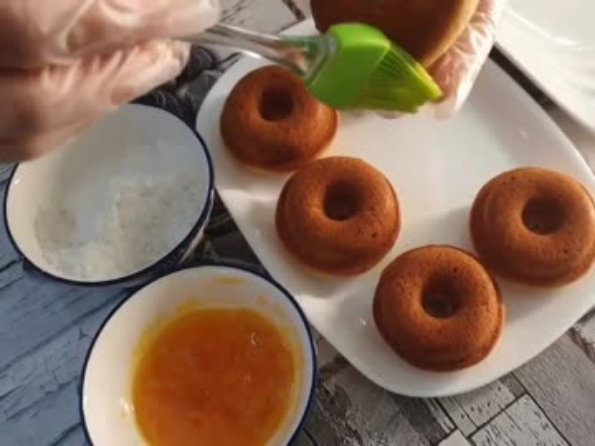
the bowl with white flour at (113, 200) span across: 12 cm.
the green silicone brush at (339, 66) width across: 4 cm.
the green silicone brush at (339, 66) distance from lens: 69 cm.
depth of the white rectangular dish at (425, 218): 82 cm.
